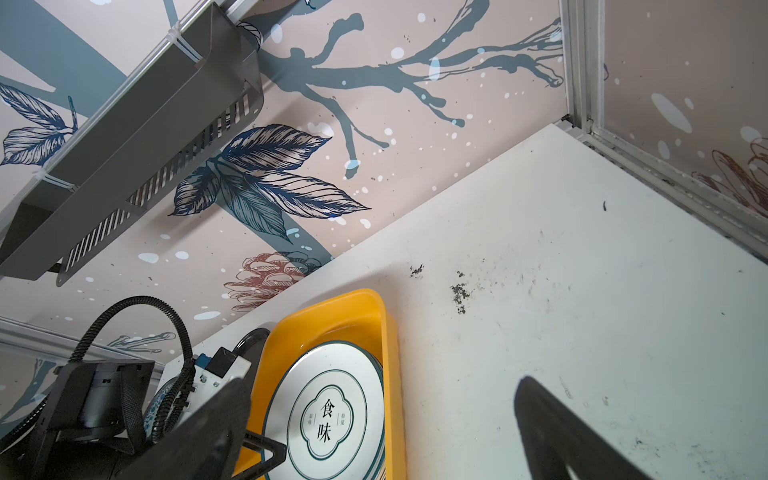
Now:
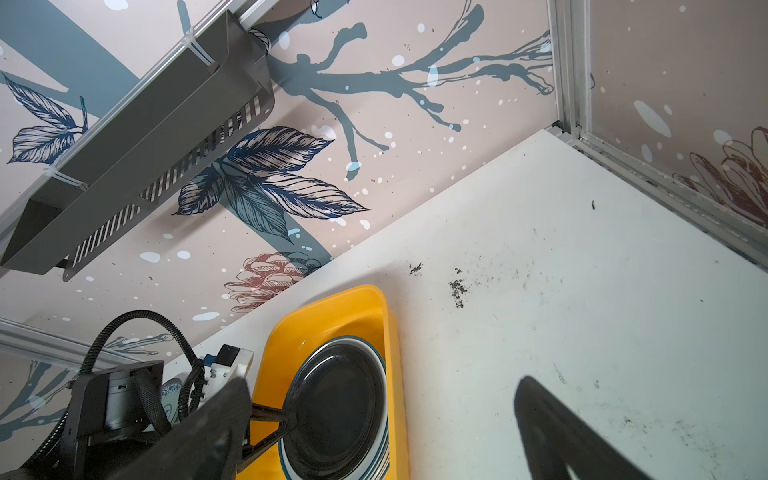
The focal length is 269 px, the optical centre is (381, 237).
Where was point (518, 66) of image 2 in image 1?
[526, 57]
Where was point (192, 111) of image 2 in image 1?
[175, 112]
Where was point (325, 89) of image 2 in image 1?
[320, 84]
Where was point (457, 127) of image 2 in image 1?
[461, 123]
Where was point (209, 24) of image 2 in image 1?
[194, 18]
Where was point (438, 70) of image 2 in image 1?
[440, 62]
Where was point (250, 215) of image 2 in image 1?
[247, 214]
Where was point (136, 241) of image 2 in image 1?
[133, 242]
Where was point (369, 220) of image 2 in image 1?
[370, 219]
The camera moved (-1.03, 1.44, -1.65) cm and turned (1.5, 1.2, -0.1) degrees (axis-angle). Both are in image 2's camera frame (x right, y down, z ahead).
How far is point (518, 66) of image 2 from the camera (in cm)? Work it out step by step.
Match in image 1: (526, 57)
Lens distortion: small, but non-square pixels can throw off triangulation
Depth ≈ 46.6 cm
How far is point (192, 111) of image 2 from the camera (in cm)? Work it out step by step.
Match in image 1: (175, 112)
Lens distortion: small, but non-square pixels can throw off triangulation
Depth ≈ 27.0 cm
